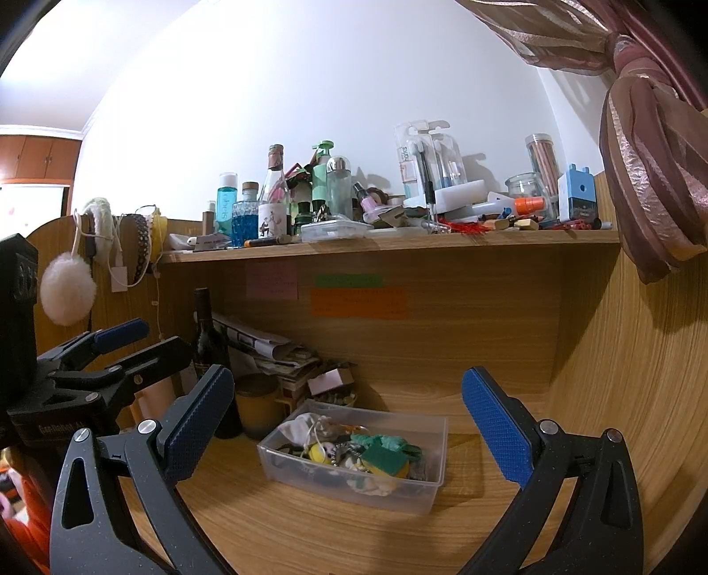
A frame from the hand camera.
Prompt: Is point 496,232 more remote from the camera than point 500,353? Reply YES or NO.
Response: NO.

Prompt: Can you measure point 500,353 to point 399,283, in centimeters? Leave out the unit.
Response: 25.0

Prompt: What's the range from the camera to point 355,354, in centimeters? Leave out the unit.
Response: 57.3

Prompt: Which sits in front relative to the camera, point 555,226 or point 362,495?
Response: point 555,226

